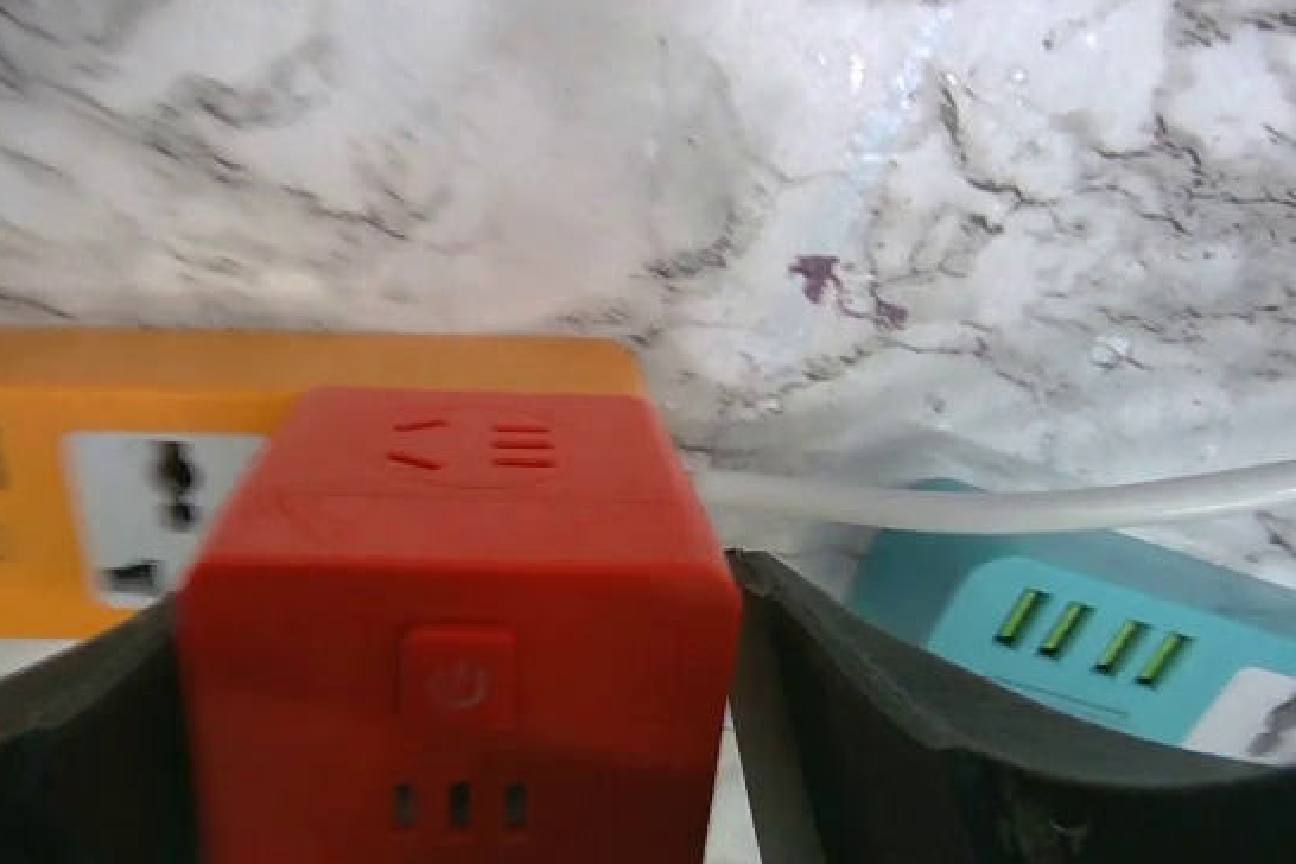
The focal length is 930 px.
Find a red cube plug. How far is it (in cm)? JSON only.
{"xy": [459, 601], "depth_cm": 9.5}
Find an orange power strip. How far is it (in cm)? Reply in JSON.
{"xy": [17, 483], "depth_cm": 15.4}
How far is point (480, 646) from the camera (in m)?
0.095
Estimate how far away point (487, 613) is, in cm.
9.5
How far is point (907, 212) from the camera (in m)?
0.170
